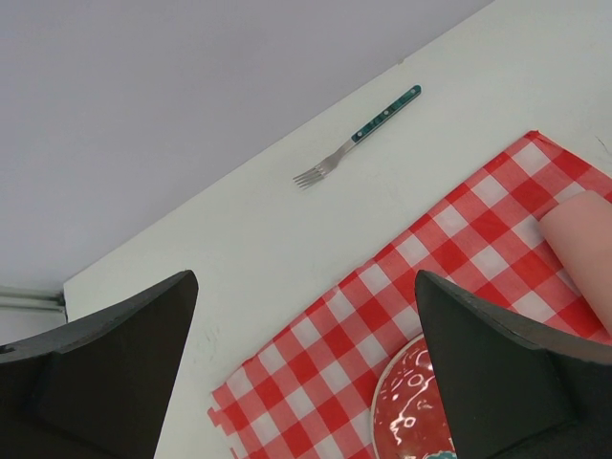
Input: Nudging the plate at (x=408, y=418) so it sits nearer the image's vertical centre line means moving it which way, right or left?
Output: left
Input: Splitting the photo down the middle, which half would be wrong to throw away if the part of the plate at (x=408, y=418) is needed, left or right?
Output: right
